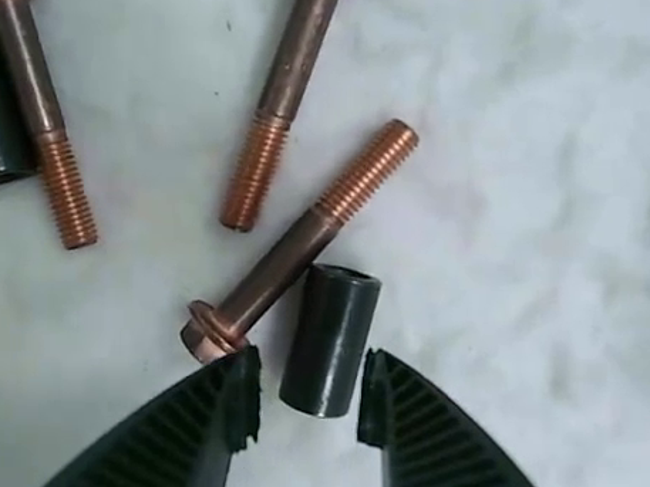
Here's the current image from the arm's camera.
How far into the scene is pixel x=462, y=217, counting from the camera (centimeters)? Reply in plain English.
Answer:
16.0 cm or so.
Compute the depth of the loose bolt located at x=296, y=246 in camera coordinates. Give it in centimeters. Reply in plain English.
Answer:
15.4 cm.
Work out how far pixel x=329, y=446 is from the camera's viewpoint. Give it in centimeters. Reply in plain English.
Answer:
Maybe 16.9 cm.
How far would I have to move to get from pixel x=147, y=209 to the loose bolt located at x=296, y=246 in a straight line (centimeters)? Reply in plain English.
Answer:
About 4.1 cm apart.
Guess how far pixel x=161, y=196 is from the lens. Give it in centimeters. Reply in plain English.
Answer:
It's roughly 16.3 cm from the lens.
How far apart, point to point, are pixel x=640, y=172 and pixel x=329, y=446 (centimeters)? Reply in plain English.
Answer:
That's roughly 10.3 cm.
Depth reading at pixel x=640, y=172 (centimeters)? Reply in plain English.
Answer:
Maybe 15.7 cm.
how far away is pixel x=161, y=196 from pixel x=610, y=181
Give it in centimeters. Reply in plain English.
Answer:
Best guess: 11.0 cm.
